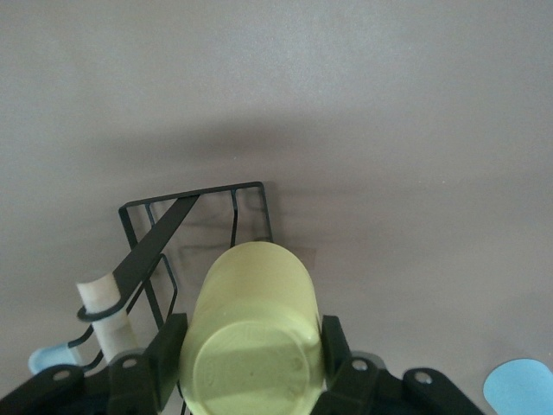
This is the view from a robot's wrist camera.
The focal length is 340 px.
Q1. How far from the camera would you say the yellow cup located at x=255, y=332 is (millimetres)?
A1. 125

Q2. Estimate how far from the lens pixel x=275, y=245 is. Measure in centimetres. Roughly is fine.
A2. 21

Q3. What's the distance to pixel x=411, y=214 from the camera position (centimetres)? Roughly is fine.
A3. 31

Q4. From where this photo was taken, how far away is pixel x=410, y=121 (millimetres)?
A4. 285

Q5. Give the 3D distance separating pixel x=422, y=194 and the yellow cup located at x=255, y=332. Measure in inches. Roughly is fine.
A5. 9

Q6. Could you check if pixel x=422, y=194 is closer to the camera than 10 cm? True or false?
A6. false

